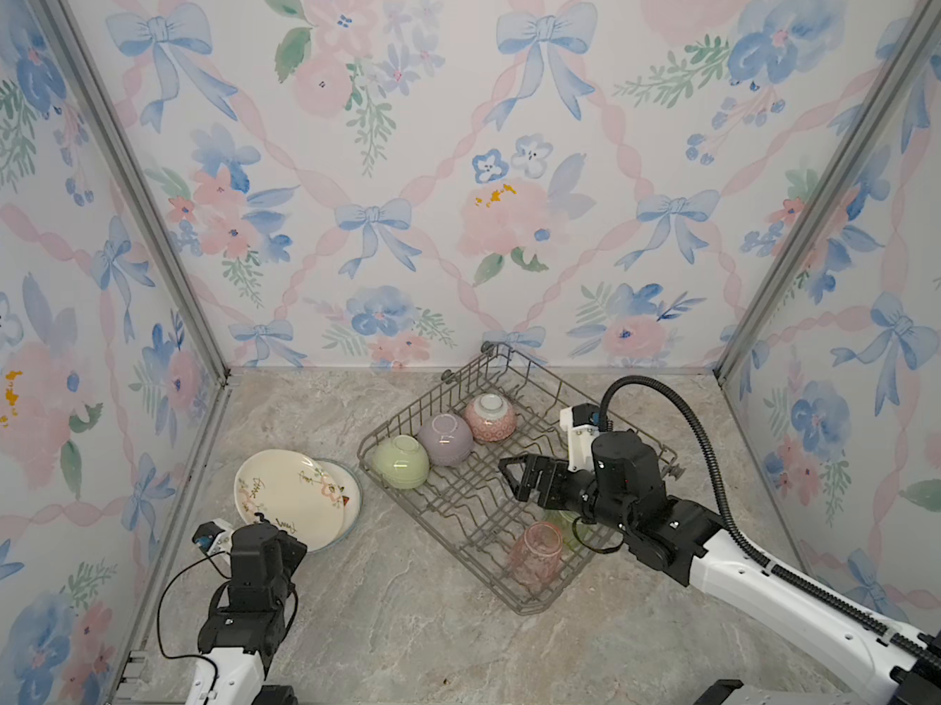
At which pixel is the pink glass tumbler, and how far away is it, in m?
(536, 555), 0.846 m
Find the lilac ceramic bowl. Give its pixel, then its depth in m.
(444, 439), 1.046 m
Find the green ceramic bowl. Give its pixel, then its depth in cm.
(401, 461), 98.6 cm
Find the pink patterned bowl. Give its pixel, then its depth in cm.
(491, 416), 107.8 cm
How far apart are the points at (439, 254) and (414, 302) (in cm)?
12.4
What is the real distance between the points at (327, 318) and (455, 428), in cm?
38.7
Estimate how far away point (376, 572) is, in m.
0.919
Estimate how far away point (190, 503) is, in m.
1.031
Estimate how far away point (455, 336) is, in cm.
120.1
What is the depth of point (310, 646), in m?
0.841
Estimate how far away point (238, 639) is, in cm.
58.0
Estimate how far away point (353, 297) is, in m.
1.114
